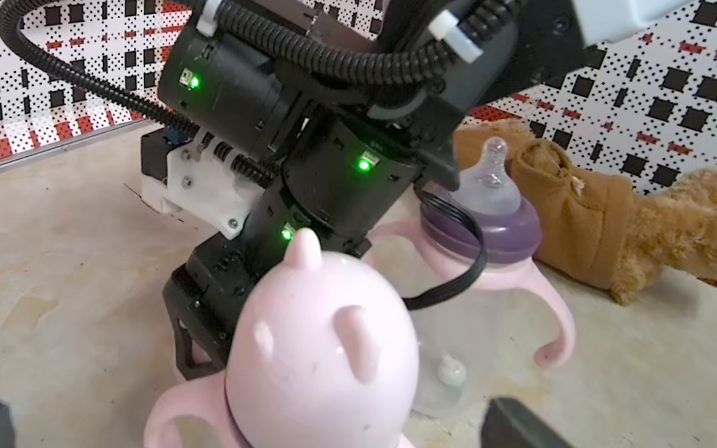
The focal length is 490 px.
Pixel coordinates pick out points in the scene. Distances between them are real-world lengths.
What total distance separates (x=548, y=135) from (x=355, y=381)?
0.627 metres

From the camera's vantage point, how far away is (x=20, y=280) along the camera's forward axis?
366 mm

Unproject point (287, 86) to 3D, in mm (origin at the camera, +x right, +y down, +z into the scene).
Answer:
(-31, -56, 205)

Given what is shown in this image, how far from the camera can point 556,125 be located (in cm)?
70.7

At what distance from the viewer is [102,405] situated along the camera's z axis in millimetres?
308

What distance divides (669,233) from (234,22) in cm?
45.0

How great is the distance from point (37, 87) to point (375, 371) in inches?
22.83

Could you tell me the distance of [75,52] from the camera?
55.1 centimetres

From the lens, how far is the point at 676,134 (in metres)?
0.652

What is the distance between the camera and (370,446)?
0.566ft

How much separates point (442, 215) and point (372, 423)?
0.536ft

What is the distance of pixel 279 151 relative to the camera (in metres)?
0.225

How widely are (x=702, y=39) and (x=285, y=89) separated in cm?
57.1

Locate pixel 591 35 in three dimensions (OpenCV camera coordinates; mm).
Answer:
(78, -62, 186)

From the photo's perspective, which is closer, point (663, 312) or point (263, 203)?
point (263, 203)

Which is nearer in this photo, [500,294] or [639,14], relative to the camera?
[639,14]

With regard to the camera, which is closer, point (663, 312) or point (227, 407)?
point (227, 407)

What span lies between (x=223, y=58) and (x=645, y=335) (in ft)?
1.519

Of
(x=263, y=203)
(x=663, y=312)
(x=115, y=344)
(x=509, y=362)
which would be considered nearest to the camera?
(x=263, y=203)

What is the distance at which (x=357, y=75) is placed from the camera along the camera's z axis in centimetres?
18.5

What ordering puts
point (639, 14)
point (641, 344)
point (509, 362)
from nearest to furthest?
1. point (639, 14)
2. point (509, 362)
3. point (641, 344)

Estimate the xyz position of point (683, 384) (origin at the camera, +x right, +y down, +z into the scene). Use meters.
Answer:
(0.243, 0.112, 0.479)

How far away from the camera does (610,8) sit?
7.12 inches
